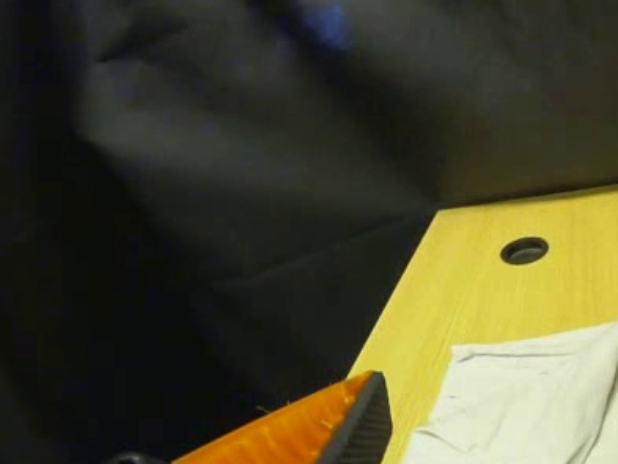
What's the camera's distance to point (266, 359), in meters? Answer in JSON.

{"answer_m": 0.882}

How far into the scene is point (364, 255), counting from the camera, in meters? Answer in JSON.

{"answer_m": 0.696}

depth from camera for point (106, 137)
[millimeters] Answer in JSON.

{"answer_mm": 669}

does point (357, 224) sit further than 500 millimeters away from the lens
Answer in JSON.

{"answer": true}

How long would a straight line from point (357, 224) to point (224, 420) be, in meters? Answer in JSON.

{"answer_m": 0.463}

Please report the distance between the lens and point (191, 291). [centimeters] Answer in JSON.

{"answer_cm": 81.7}

